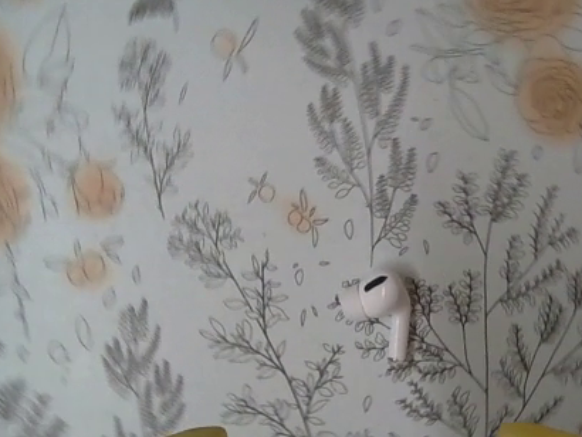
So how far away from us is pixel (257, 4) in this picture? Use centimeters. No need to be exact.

Pixel (257, 4) sits about 19 centimeters away.

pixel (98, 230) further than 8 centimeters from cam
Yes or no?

yes

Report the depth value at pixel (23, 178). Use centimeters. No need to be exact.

The depth is 20 centimeters.

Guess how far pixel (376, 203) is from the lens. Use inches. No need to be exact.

Estimated at 7 inches.

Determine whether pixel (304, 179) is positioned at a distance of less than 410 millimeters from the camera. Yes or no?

yes

